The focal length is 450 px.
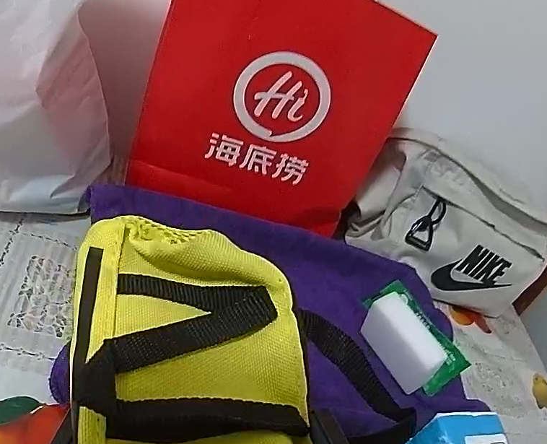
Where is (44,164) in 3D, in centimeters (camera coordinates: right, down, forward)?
(-17.8, -5.2, 31.7)

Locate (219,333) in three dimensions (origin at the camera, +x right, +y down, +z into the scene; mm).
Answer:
(-15, 31, 119)

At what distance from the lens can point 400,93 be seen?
39.4cm

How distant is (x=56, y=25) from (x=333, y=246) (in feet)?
1.092

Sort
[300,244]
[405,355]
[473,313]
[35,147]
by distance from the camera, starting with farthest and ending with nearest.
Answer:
[473,313], [300,244], [405,355], [35,147]

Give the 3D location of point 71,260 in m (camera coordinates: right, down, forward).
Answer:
(-0.166, 0.028, 0.340)

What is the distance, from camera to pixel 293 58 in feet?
1.185

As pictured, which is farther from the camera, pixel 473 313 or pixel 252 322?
pixel 473 313

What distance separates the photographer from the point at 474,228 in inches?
19.34

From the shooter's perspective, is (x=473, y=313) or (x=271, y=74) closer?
(x=271, y=74)

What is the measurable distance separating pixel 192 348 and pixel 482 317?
1.900 ft

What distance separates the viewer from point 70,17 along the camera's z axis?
25.2 centimetres

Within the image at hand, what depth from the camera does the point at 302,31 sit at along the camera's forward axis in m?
0.349

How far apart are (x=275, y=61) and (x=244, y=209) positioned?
0.499 feet

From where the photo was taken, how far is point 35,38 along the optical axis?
0.791 feet

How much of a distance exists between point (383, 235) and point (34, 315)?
0.376 metres

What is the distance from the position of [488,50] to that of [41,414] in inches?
24.80

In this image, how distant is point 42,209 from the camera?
0.342 metres

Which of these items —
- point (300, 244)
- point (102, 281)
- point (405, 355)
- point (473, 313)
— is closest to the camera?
point (102, 281)

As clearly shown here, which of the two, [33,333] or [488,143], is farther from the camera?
[488,143]

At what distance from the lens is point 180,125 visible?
38.6 centimetres

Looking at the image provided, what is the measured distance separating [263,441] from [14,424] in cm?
20.1

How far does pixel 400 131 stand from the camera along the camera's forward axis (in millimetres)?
478
